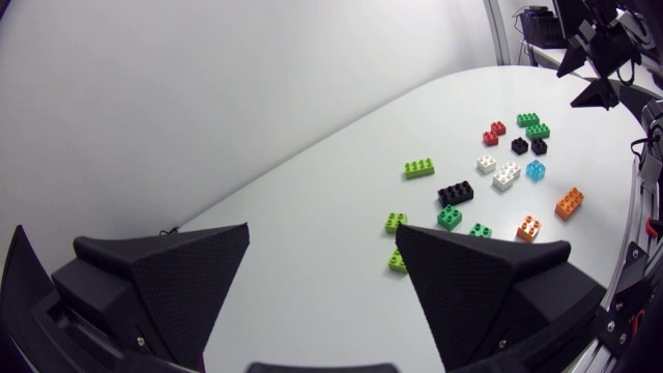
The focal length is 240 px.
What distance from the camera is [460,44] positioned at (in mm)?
905

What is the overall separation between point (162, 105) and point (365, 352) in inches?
30.61

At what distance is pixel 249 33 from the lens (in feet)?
1.986

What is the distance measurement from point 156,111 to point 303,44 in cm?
50.9

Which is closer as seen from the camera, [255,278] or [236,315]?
[236,315]

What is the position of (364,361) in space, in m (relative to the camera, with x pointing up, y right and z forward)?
(-0.246, 0.056, 0.224)

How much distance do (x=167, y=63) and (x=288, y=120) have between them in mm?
443

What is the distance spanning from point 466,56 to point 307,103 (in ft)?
2.949

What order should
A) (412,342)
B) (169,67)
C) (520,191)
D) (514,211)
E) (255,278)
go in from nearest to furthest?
(412,342)
(514,211)
(520,191)
(255,278)
(169,67)

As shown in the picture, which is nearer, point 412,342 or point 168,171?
point 412,342

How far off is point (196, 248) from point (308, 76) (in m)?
0.738

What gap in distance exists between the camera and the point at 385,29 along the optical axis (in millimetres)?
757

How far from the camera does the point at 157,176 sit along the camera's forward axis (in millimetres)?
654

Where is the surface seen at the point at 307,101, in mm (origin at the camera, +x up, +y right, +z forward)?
(226, -45, 762)

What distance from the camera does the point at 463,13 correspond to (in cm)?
84.2

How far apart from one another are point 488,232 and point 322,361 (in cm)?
29.9

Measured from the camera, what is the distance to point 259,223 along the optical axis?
0.567m

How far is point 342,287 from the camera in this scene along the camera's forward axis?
1.105ft

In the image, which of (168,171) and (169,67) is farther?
(168,171)

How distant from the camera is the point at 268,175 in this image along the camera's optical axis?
76.6cm

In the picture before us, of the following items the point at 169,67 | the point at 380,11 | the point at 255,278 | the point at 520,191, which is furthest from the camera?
the point at 380,11

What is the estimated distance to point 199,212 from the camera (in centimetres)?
75.9

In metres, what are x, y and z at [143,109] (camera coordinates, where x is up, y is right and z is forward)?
(0.184, -0.547, 0.559)
